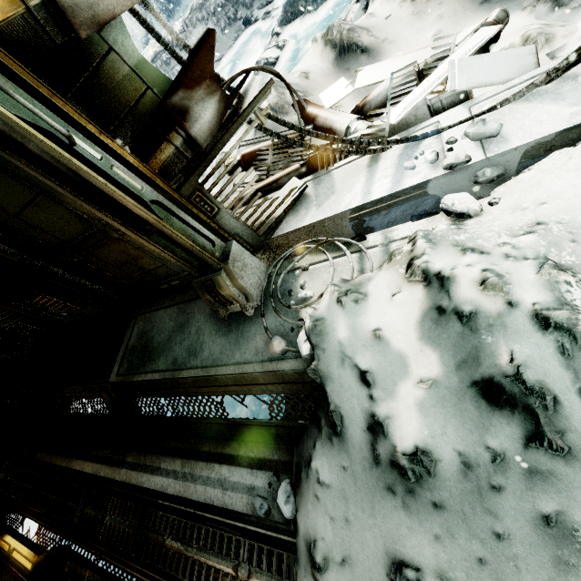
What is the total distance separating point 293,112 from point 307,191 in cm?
179

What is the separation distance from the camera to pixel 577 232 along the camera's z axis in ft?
4.18

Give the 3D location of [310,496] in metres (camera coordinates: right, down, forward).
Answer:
(0.12, 1.26, 1.77)

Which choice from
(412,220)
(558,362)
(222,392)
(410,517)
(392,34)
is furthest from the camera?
(392,34)

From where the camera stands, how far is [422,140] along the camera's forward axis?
7.01 feet

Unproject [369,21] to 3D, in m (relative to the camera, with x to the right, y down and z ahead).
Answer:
(1.07, -3.66, 3.96)

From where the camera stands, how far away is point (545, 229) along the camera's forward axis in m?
1.32

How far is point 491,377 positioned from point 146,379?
276 centimetres

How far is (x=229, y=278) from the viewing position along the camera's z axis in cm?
218

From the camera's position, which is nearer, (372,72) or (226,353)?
(226,353)

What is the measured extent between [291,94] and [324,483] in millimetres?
2610

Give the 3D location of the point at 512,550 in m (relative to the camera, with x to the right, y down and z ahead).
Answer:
(0.90, 1.05, 1.18)

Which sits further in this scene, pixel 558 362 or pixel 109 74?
pixel 109 74

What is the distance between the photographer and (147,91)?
182cm

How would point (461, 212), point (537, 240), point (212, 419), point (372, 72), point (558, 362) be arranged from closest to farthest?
point (558, 362) → point (537, 240) → point (461, 212) → point (212, 419) → point (372, 72)

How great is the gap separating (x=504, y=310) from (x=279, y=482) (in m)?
1.84

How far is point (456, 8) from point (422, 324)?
391 cm

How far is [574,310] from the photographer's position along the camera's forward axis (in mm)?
1076

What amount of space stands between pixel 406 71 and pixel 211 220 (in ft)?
7.24

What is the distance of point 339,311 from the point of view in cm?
170

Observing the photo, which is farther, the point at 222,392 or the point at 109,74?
the point at 222,392

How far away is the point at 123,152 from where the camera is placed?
1.77 metres

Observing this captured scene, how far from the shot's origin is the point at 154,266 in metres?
2.71
